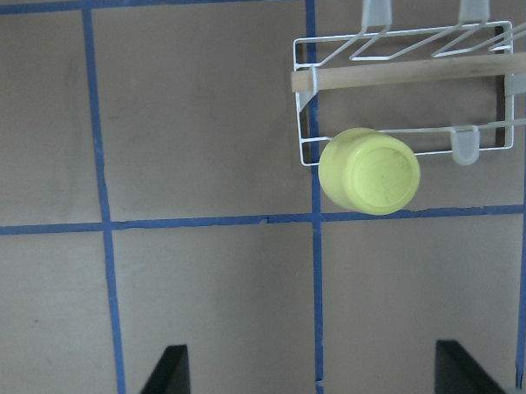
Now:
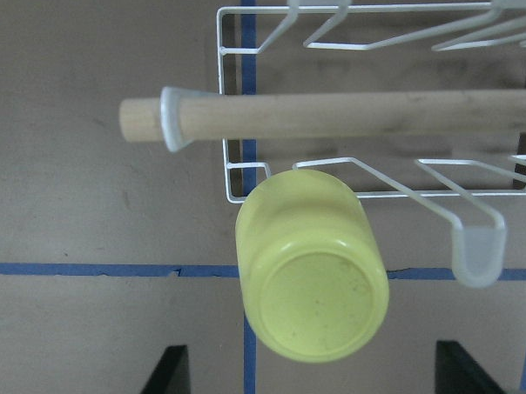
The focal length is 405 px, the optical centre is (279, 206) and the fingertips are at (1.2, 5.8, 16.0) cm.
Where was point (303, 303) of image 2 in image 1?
[374, 178]
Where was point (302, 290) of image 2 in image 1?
[374, 170]
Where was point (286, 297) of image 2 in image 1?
[366, 174]
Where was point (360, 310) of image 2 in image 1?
[405, 179]
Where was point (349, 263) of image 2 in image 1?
[398, 153]
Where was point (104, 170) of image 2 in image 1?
[217, 150]
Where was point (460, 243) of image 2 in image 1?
[455, 141]
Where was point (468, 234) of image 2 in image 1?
[459, 135]
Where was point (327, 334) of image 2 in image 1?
[389, 194]
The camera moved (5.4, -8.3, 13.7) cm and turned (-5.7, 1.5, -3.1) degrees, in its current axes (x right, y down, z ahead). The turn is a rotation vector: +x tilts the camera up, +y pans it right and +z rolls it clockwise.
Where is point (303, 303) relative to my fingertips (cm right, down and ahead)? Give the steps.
Same point in image 1: (374, 178)
Lens distortion: small
Corrected for the turn = (374, 178) rotated by (5.7, -1.5, 3.1) degrees = (366, 142)
Parallax in y = 142 - 303 = -161 px
Pixels from centre = 142 - 206 = -64 px
Depth = (focal length * move down - pixels from centre * move ahead) / parallax = (405 * (-8.3) - (-64) * 13.7) / (-161) = (-3361.5 - (-876.8)) / (-161) = -2484.7 / (-161) = 15.4 cm
Right of the camera = (x - centre x) * depth / focal length = (303 - 279) * 15.4 / 405 = 0.9 cm
Down from the camera = (y - centre y) * depth / focal length = (303 - 206) * 15.4 / 405 = 3.7 cm
Offset = (right, down, depth) - fingertips = (0.9, 3.7, 15.4) - (1.2, 5.8, 16.0) = (-0.3, -2.1, -0.6) cm
Between the fingers? no
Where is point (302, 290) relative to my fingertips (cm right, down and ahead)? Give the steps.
Same point in image 1: (374, 170)
Lens distortion: small
Corrected for the turn = (374, 170) rotated by (5.7, -1.5, 3.1) degrees = (367, 134)
Parallax in y = 134 - 290 = -156 px
Pixels from centre = 134 - 206 = -72 px
Depth = (focal length * move down - pixels from centre * move ahead) / parallax = (405 * (-8.3) - (-72) * 13.7) / (-156) = (-3361.5 - (-986.4)) / (-156) = -2375.1 / (-156) = 15.2 cm
Right of the camera = (x - centre x) * depth / focal length = (302 - 279) * 15.2 / 405 = 0.9 cm
Down from the camera = (y - centre y) * depth / focal length = (290 - 206) * 15.2 / 405 = 3.2 cm
Offset = (right, down, depth) - fingertips = (0.9, 3.2, 15.2) - (1.2, 5.8, 16.0) = (-0.3, -2.6, -0.8) cm
Between the fingers? no
